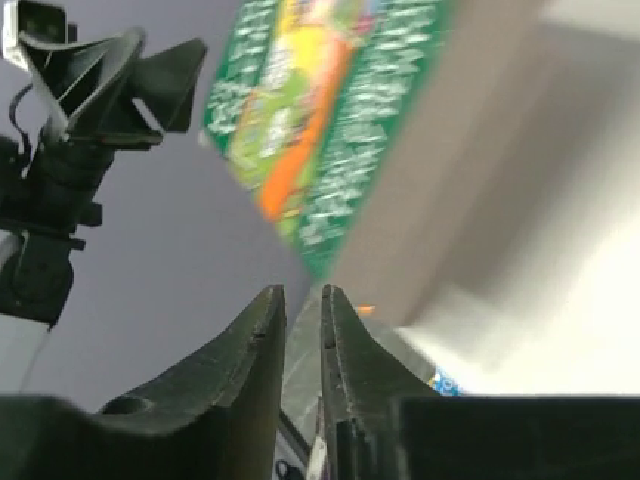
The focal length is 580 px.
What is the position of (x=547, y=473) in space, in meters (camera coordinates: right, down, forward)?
(0.012, 0.013, 0.031)

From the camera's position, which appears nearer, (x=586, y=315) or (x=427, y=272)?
(x=586, y=315)

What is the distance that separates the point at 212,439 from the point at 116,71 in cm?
36.6

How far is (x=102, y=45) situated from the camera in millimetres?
391

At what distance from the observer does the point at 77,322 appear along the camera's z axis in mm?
807

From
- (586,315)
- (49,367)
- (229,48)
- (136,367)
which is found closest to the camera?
(586,315)

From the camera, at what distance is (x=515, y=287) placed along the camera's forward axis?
0.710ft

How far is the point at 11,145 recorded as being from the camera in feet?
1.52

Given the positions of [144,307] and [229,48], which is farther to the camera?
[144,307]

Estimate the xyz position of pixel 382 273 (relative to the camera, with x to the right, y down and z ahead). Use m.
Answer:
(0.025, 0.014, 0.236)

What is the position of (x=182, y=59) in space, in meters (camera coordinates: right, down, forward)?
(-0.101, -0.132, 0.421)

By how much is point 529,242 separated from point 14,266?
0.42 m

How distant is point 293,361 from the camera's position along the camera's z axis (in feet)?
3.01

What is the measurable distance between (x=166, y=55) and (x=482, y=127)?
28.3cm

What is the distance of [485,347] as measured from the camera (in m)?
0.22

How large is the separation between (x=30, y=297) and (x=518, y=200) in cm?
42.3

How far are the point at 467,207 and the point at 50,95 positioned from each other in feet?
1.02

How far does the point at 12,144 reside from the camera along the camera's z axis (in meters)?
0.47

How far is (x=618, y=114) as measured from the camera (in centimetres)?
20.4

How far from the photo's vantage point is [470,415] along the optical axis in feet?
0.11

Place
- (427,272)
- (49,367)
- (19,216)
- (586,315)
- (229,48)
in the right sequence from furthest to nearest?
(49,367), (19,216), (229,48), (427,272), (586,315)

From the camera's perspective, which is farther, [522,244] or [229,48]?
[229,48]

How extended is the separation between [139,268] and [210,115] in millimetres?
530
